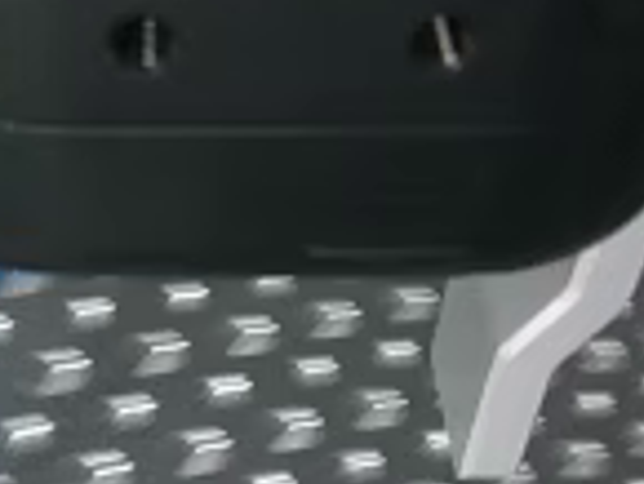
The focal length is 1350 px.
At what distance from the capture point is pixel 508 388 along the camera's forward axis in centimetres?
15.8

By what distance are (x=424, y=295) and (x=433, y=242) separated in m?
0.179

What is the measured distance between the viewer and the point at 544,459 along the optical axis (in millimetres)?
264

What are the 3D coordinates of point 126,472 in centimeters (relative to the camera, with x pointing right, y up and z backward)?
(-3.1, -3.7, -21.6)

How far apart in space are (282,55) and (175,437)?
15.3 centimetres

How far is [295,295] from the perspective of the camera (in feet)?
0.843

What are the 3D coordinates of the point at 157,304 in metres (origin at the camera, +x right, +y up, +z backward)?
(-0.029, -0.011, -0.240)

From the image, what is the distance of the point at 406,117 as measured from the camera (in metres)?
0.084

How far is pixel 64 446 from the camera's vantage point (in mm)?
213

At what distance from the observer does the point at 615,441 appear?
27.5 cm

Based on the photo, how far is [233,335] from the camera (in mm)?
244

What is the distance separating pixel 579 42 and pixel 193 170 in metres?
0.024

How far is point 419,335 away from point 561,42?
186 mm

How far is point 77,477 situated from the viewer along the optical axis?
0.211 meters

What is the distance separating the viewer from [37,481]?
8.15 inches

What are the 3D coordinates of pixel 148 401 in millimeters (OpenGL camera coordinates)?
(-29, -27, -227)
